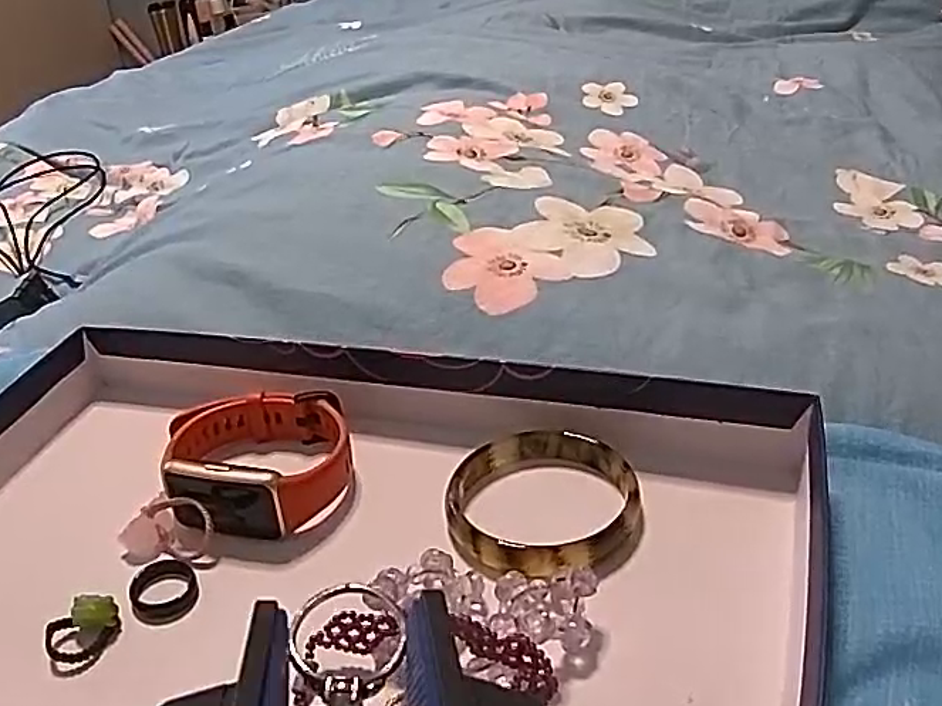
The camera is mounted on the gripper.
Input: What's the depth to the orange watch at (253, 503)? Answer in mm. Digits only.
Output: 277
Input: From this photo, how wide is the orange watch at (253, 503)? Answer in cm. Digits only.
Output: 6.3
